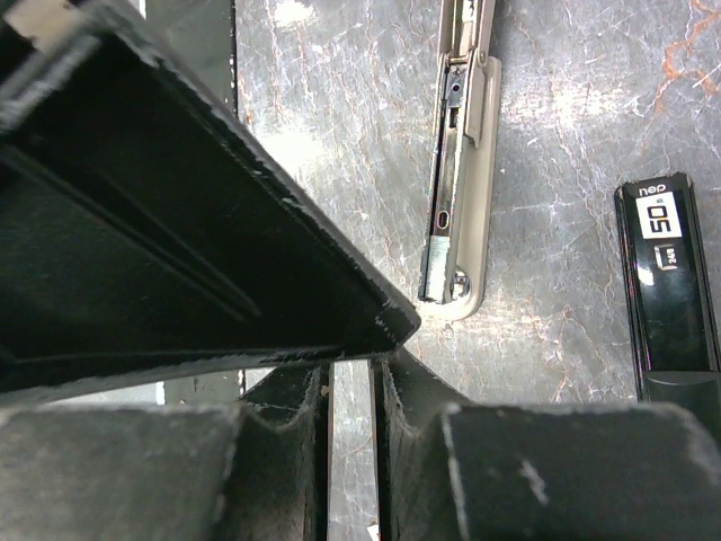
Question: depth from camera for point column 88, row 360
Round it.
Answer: Depth: 7 centimeters.

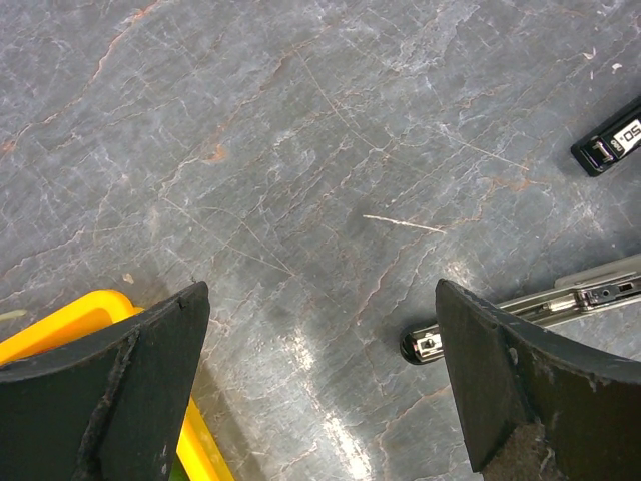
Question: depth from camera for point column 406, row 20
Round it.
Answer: Depth: 34 centimeters.

